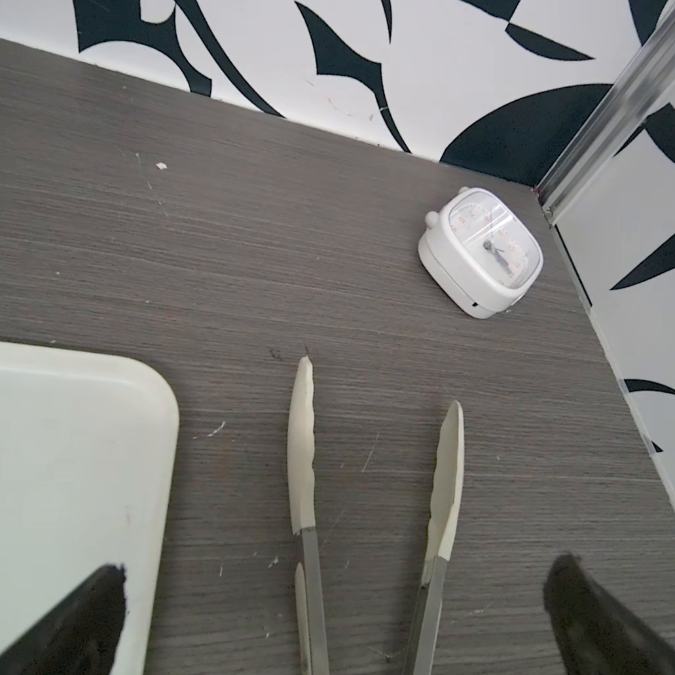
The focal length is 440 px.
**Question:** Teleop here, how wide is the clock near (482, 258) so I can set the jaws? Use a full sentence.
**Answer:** The width across the clock near (482, 258) works out to 9.0 cm.

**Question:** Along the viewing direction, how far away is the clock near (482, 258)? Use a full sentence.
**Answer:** The distance between the lens and the clock near (482, 258) is 33.8 cm.

